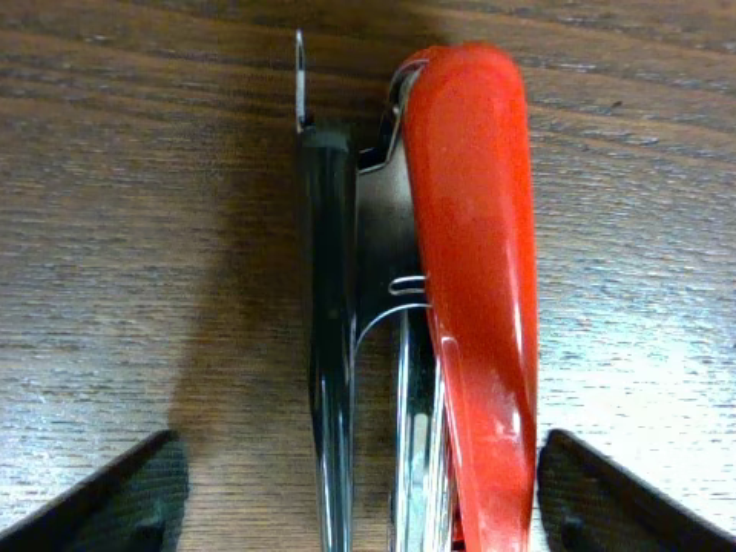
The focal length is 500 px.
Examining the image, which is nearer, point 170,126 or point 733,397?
point 170,126

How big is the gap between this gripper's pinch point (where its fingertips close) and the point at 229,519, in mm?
35

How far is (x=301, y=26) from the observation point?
0.073m

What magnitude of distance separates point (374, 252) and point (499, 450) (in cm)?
3.2

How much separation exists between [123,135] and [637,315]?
0.097 meters

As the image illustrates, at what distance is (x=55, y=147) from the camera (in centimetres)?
7.6

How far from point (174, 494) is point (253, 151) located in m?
0.062

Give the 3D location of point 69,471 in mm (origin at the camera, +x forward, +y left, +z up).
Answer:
(97, 59, -39)

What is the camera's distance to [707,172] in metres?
0.087

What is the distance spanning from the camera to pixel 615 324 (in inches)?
3.81

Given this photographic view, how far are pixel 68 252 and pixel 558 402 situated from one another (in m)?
0.096

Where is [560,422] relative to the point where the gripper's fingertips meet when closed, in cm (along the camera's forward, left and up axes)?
(0.9, -4.2, 0.3)

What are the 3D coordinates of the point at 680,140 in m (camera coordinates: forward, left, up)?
(0.085, -0.053, 0.023)

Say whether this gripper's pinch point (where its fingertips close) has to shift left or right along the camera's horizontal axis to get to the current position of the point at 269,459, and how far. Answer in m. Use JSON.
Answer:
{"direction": "left", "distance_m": 0.019}

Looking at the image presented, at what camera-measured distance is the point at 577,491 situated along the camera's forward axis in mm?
77

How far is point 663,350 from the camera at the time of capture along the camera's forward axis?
0.329 feet

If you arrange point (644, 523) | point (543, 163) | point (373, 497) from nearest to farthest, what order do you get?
point (644, 523)
point (543, 163)
point (373, 497)

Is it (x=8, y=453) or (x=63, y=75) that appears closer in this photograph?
(x=63, y=75)

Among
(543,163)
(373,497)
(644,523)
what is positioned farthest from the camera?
(373,497)

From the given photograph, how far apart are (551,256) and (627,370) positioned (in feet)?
0.105

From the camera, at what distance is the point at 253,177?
8.0 cm

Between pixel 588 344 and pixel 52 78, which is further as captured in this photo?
pixel 588 344

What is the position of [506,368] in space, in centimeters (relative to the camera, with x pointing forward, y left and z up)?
(6.3, -1.8, -1.2)

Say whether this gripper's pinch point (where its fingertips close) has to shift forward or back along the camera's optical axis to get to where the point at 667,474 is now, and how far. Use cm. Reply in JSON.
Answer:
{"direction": "forward", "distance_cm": 1.8}

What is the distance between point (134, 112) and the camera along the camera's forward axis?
0.246 feet

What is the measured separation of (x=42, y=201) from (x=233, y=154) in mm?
32

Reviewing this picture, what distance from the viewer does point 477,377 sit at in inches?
2.50
